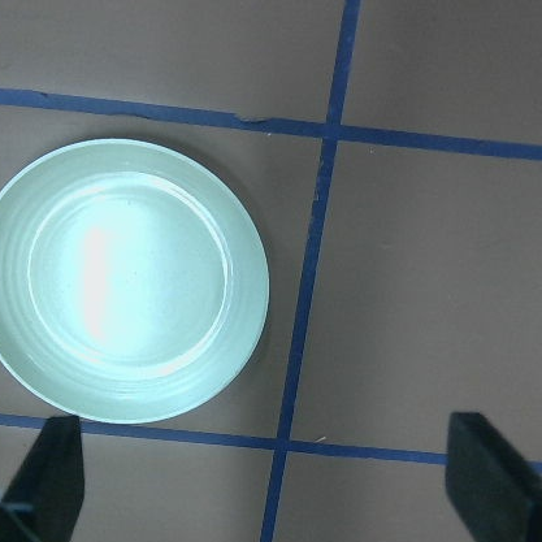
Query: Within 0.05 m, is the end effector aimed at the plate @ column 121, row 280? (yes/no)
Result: No.
